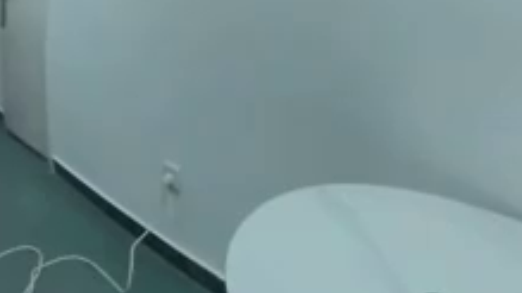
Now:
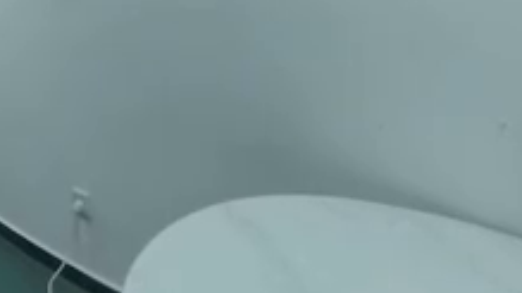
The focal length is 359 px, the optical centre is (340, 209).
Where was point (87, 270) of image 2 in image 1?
[168, 239]
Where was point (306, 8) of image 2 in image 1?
[402, 7]
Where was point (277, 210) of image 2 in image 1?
[365, 198]
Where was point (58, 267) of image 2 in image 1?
[141, 234]
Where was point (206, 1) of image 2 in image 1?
out of view
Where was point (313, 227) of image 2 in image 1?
[398, 217]
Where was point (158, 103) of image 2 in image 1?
[252, 89]
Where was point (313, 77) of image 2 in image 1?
[405, 74]
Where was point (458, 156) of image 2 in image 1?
out of view
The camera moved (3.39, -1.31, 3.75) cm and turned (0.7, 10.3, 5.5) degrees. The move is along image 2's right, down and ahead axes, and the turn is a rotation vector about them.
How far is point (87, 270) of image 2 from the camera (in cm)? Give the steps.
Same point in image 1: (168, 239)
Lens distortion: too large to triangulate
Estimated depth ≈ 124.2 cm
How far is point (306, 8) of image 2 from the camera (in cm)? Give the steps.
Same point in image 1: (402, 7)
Lens distortion: too large to triangulate
Estimated depth ≈ 70.8 cm
